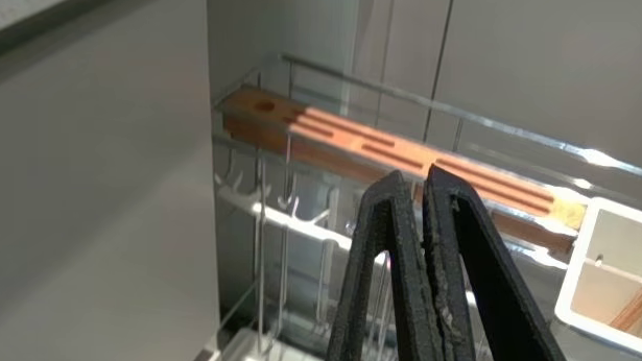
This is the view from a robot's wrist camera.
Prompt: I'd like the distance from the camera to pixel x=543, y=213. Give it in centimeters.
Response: approximately 57.0 cm

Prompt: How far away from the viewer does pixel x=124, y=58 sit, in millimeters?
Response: approximately 382 mm

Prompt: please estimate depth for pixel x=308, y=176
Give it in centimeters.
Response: approximately 67.1 cm

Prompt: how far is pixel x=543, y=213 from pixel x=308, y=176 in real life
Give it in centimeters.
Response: approximately 22.8 cm

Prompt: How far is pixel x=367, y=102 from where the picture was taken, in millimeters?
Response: approximately 790 mm

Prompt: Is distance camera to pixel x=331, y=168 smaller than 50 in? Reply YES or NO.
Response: YES

